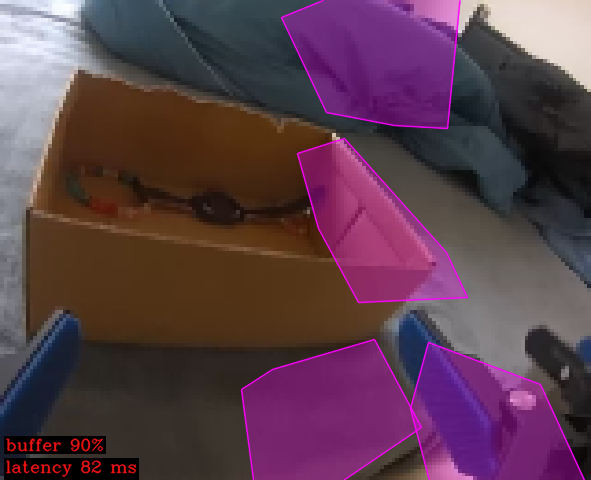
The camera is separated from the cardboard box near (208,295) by 236 millimeters.
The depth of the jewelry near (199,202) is 391 millimeters.
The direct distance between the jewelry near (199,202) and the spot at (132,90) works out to 132 millimeters.
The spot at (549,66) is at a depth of 964 millimeters.
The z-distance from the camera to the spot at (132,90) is 327 millimeters.
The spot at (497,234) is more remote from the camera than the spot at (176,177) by 383 millimeters.
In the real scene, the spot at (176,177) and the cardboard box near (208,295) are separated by 212 millimeters, point to point.
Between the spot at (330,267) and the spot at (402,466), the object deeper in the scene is the spot at (402,466).
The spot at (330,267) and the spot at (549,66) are 1203 millimeters apart.
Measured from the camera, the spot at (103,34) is 590 millimeters away.
